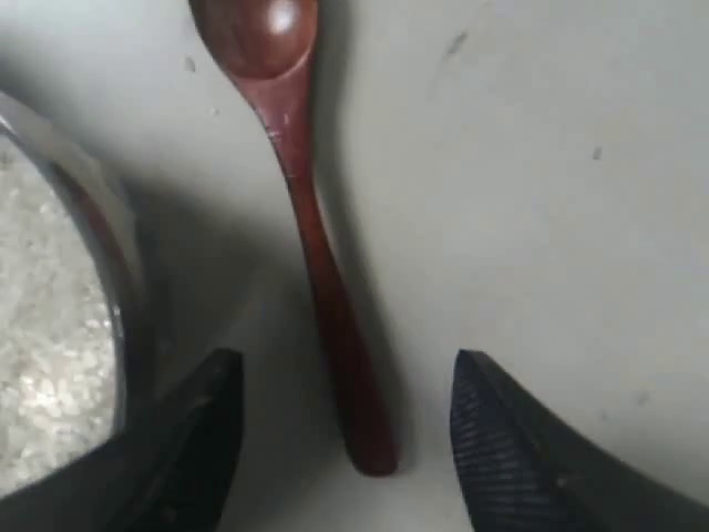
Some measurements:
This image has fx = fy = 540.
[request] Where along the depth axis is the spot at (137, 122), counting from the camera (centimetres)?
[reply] ~17.8 centimeters
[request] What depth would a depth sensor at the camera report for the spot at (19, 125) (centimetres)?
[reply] ~11.6 centimeters
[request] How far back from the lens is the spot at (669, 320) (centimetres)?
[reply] ~16.1 centimeters
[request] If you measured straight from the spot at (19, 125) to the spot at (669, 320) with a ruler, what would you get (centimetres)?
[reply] ~17.5 centimeters
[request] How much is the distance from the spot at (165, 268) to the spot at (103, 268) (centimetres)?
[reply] ~6.8 centimeters
